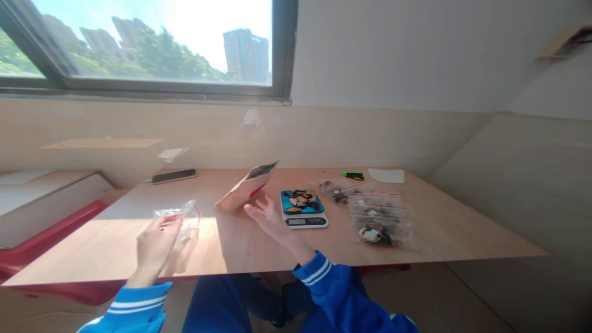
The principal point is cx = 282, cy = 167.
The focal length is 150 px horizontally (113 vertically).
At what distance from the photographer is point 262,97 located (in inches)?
21.26

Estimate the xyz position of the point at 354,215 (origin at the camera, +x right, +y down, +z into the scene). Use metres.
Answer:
(0.204, 0.182, 0.418)

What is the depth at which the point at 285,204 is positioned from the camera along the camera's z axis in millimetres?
482

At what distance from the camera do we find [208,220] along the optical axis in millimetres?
440

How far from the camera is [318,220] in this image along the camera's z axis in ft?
1.445

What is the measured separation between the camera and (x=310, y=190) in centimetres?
53.6

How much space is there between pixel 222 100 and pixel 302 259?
662 mm

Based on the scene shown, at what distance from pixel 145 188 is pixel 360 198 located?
77.6 cm

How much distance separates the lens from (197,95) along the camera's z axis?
1.747 ft

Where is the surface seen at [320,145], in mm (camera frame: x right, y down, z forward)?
(248, -195, 959)

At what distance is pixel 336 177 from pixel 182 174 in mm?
683

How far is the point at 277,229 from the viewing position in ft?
0.902

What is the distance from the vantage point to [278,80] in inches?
20.23

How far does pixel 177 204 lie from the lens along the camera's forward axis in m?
0.493

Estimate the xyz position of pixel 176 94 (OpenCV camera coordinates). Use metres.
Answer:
(-0.379, -0.350, 0.530)

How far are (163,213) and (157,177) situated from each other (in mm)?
326
